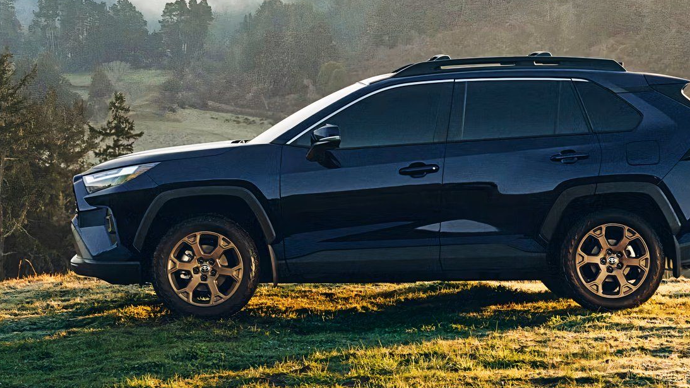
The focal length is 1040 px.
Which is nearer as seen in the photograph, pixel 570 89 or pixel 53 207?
pixel 570 89

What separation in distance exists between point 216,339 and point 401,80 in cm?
256

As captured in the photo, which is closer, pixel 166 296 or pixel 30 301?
pixel 166 296

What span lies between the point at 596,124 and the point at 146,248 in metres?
3.84

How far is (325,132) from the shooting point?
26.7 feet

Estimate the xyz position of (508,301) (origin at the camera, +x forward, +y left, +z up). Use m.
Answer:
(9.44, -1.49, -0.98)

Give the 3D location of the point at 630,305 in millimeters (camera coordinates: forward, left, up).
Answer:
(8653, -2407, -937)

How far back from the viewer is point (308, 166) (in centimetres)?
831

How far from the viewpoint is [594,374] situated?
6794 mm

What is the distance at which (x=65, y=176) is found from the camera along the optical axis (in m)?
63.4

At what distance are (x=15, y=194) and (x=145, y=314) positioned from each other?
52.5 m

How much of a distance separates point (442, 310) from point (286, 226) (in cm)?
172

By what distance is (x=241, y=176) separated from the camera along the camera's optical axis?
8343 mm

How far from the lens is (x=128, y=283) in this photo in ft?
28.6

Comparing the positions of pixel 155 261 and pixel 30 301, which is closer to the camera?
pixel 155 261

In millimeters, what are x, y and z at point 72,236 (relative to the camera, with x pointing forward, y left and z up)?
(8921, 2280, -353)

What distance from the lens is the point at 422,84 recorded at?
8579 millimetres

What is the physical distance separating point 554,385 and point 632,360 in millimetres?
869

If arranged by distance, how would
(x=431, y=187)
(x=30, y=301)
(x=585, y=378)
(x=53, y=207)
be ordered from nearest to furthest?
1. (x=585, y=378)
2. (x=431, y=187)
3. (x=30, y=301)
4. (x=53, y=207)

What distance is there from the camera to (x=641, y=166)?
331 inches

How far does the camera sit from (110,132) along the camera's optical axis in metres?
68.1

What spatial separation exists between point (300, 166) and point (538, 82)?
2130 mm

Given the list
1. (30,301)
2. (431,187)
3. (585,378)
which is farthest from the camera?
(30,301)
